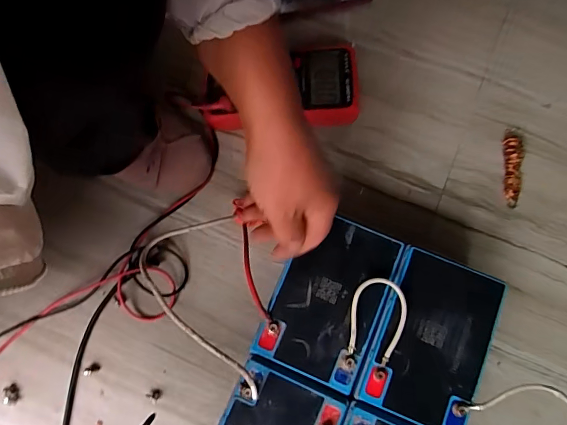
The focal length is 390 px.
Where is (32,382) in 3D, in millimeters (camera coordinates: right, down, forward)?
(-283, 192, 443)

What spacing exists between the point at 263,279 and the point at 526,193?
1.119ft

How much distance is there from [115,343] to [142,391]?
0.062m

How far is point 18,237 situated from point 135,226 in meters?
0.289

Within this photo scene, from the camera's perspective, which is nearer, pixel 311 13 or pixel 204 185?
pixel 204 185

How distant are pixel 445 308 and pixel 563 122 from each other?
1.073ft

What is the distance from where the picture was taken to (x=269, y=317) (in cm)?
36.0

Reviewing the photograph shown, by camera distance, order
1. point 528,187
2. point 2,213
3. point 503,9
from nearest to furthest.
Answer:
point 2,213
point 528,187
point 503,9

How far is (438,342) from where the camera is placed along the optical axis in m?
0.358

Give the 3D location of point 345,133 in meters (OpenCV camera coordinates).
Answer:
(0.079, -0.100, 0.500)

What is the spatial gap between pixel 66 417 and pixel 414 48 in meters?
0.619

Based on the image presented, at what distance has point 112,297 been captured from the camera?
1.506ft

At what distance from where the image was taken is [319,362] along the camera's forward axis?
0.354 m

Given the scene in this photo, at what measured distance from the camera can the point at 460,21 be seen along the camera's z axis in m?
0.538

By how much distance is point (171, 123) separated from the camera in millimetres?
471

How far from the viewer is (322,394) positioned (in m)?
0.351

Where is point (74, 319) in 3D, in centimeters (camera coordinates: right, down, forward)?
(-24.1, 12.4, 45.6)

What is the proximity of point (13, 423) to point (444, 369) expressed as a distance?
0.457 metres

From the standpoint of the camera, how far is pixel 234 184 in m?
0.491

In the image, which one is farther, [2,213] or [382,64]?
[382,64]

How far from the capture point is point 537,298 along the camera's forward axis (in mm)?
460

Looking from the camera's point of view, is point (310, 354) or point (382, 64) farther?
point (382, 64)

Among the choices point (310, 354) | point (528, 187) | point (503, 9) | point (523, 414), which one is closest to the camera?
point (310, 354)
